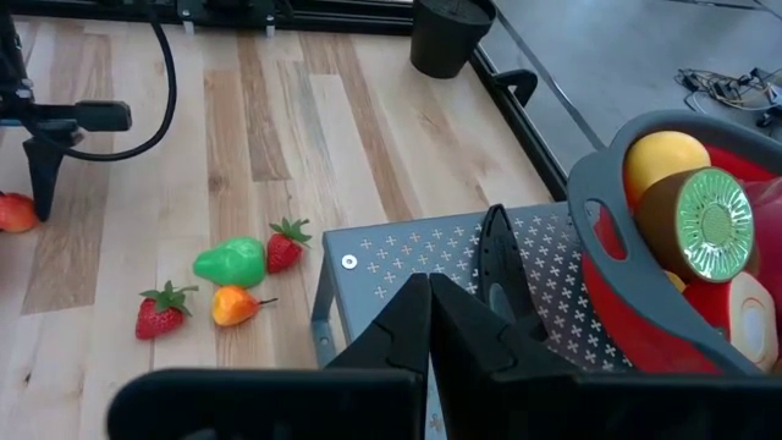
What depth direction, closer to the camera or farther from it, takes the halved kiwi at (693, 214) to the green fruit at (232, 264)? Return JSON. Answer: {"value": "farther"}
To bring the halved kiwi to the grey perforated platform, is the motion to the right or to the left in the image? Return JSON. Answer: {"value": "left"}
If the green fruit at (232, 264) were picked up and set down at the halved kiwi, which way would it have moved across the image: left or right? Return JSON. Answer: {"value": "right"}
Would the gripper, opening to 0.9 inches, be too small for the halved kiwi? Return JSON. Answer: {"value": true}
